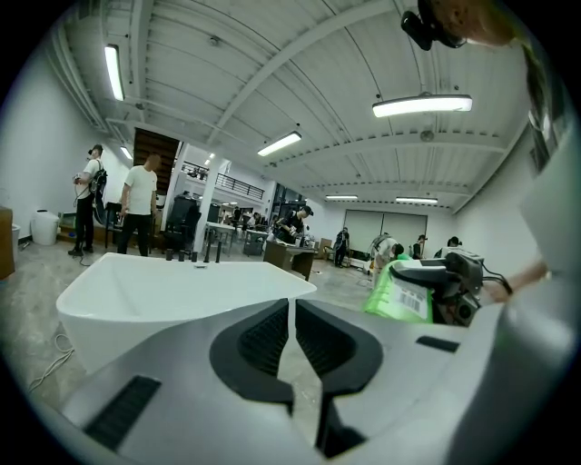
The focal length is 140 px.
1. Report the depth value at the tub at (172, 290). Reply in plain English.
The tub at (172, 290) sits 0.54 m from the camera.
2. Please tell me whether the surface at (260, 164) or the surface at (321, 108) is farther from the camera. Reply in plain English.
Between the surface at (260, 164) and the surface at (321, 108), the one lying at greater depth is the surface at (260, 164).
3. Quick one: depth of the surface at (238, 277)? Reply in plain English.
The camera sees the surface at (238, 277) at a depth of 0.96 m.
